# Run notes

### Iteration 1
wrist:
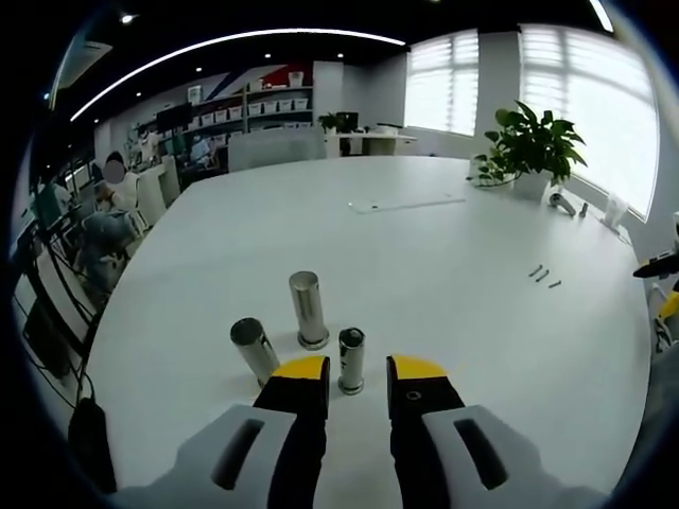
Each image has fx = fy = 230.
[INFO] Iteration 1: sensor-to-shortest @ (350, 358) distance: 111 mm
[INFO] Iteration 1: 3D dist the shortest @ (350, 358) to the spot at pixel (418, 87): 4203 mm

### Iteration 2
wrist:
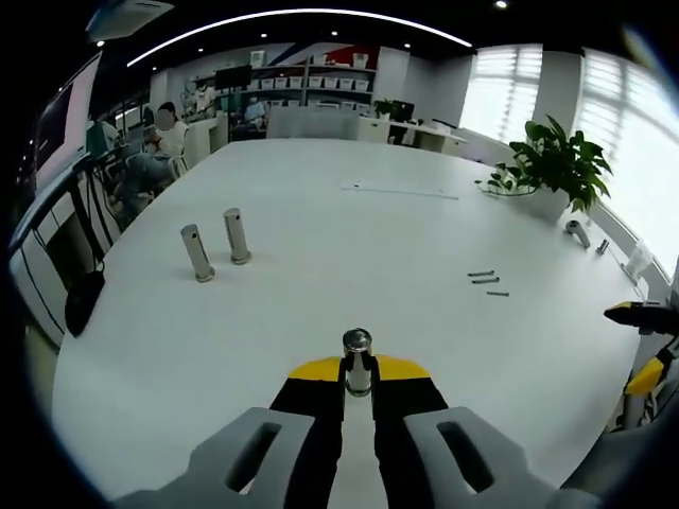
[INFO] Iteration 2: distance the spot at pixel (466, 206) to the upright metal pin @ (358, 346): 485 mm
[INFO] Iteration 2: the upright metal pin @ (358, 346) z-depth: 101 mm
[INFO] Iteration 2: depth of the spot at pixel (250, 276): 233 mm
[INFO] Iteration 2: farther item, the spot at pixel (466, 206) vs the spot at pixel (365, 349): the spot at pixel (466, 206)
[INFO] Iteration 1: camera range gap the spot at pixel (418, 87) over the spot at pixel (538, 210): 2366 mm
